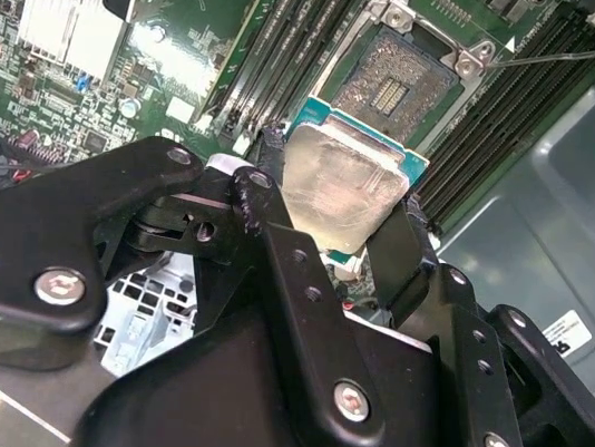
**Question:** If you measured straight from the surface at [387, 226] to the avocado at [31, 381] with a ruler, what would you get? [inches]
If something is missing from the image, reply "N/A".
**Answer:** N/A

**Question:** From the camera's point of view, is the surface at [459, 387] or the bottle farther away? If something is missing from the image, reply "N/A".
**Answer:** N/A

**Question:** Where in the image can you see the cpu? If something is missing from the image, reply "N/A".
**Answer:** [343, 194]

